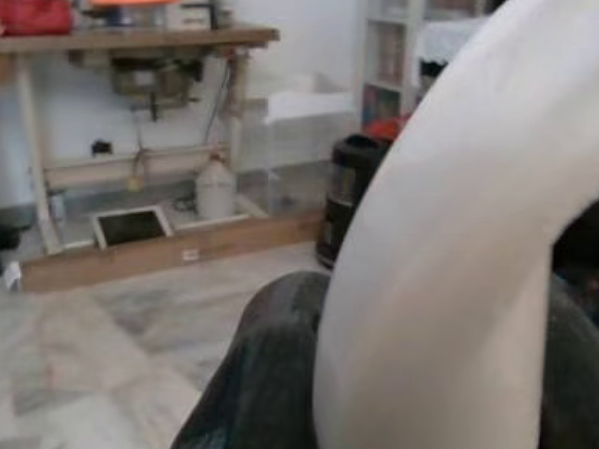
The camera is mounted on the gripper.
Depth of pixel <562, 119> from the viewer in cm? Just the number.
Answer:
6.8
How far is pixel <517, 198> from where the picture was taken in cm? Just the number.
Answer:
6.9
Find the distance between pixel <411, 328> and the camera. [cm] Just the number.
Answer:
7.0
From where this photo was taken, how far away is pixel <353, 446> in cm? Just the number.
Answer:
6.0
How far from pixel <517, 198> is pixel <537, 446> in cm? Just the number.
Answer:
2.6
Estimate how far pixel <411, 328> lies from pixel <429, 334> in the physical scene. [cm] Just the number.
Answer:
0.2
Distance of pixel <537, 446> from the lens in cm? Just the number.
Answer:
6.2
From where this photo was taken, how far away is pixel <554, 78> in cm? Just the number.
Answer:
6.9
